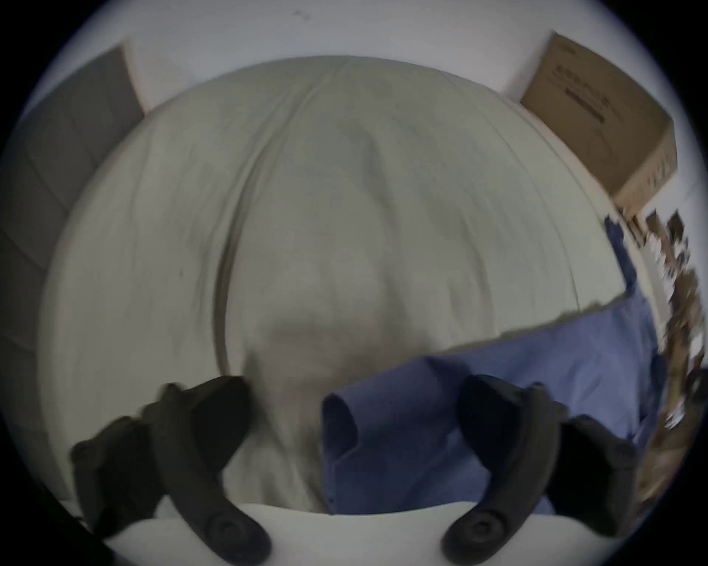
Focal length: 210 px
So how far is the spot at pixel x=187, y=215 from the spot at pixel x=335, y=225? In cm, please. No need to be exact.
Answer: 10
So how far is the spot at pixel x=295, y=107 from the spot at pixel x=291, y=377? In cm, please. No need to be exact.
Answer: 24
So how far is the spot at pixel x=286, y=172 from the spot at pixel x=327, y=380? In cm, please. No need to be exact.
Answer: 12
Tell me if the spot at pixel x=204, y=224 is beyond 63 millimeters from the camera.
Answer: yes
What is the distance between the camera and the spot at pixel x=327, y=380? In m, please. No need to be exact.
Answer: 0.08
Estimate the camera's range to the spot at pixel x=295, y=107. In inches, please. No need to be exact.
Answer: 6
